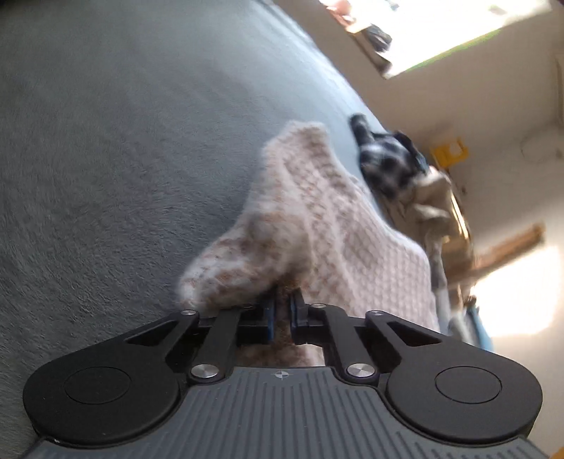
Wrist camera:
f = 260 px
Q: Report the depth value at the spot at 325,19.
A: ~115.5 centimetres
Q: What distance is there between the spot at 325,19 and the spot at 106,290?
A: ~167.7 centimetres
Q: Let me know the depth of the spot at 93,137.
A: ~12.9 centimetres
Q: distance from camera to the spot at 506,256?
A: ~145.5 centimetres
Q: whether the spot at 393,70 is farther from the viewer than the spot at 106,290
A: Yes
